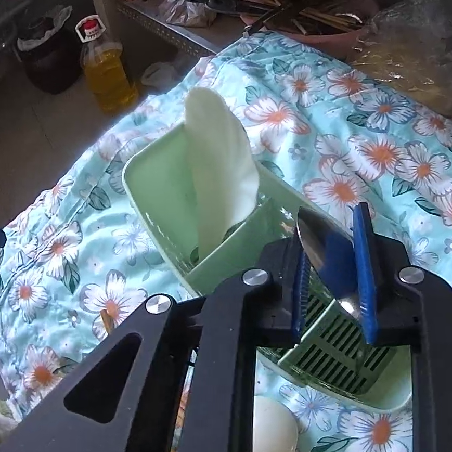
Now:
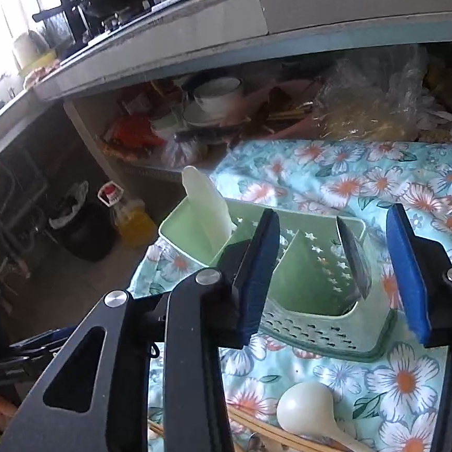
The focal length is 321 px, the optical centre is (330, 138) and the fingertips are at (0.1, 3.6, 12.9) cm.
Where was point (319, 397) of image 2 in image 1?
[284, 425]
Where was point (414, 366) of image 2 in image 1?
[395, 417]
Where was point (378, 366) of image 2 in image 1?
[357, 408]
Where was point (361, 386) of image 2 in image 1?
[332, 424]
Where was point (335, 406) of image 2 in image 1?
[298, 438]
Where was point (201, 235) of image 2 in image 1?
[186, 180]
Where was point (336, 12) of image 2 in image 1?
out of view
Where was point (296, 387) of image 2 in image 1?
[258, 403]
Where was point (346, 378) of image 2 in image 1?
[318, 411]
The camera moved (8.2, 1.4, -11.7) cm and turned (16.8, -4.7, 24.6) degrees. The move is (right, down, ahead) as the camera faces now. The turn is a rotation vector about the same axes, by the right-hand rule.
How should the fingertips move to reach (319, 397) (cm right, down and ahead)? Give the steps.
In image 1: (284, 425)
Lens distortion: too large to triangulate
Depth ~ 20.3 cm
Right of the camera ~ -0.9 cm
Down from the camera ~ 21.7 cm
From the fingertips = (right, down, depth) - fingertips = (-0.9, 21.7, 20.3) - (0.1, 3.6, 12.9) = (-1.0, 18.1, 7.4) cm
Between the fingers? no
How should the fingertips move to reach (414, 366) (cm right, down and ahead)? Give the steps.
In image 1: (395, 417)
Lens distortion: too large to triangulate
Depth ~ 21.5 cm
Right of the camera ~ 7.2 cm
Down from the camera ~ 19.4 cm
From the fingertips = (right, down, depth) - fingertips = (7.2, 19.4, 21.5) - (0.1, 3.6, 12.9) = (7.1, 15.8, 8.6) cm
Between the fingers? no
